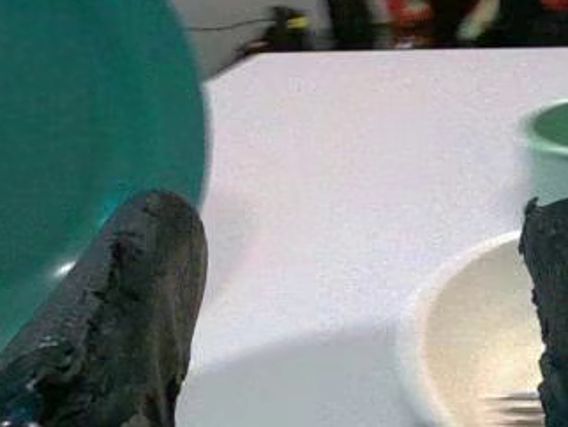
**camera to the surface at (143,59) distance pls
(Unit: cm)**
29.1

**Compute the depth of the surface at (62,25) in camera coordinates. (Unit: cm)**
28.0

**How far is the surface at (560,226) to the surface at (62,25) (cm)?**
24.1

**What's the camera's distance to the surface at (170,320) (cm)?**
8.1

**Depth of the surface at (20,343) from the viewer (cm)?**
6.6

**Depth reading at the surface at (20,89) (cm)?**
27.5

**The surface at (438,353) or the surface at (560,226), which one's closer?**
surface at (560,226)

